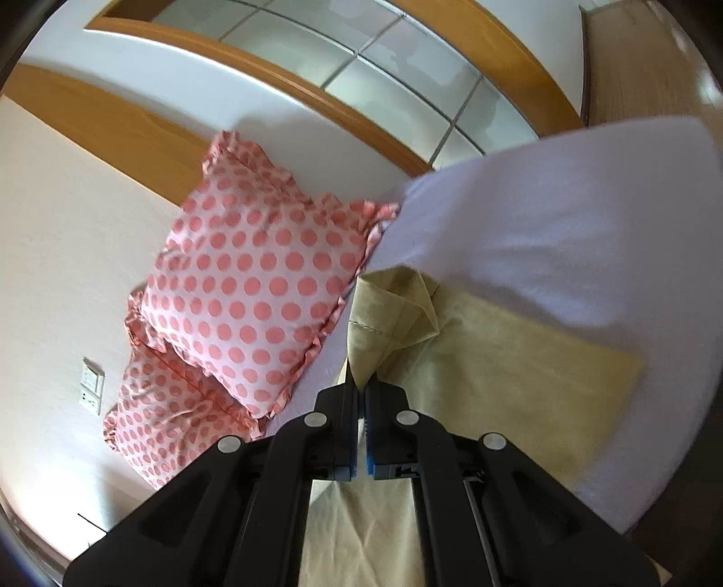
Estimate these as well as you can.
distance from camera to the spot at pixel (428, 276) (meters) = 0.257
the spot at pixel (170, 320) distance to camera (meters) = 0.426
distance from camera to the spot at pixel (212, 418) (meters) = 0.516
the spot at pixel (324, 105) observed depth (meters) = 0.550
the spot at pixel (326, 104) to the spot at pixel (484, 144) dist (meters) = 0.784
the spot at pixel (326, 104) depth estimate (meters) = 0.547
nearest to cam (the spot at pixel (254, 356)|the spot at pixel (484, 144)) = spot at pixel (254, 356)
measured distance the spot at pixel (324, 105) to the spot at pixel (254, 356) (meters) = 0.571
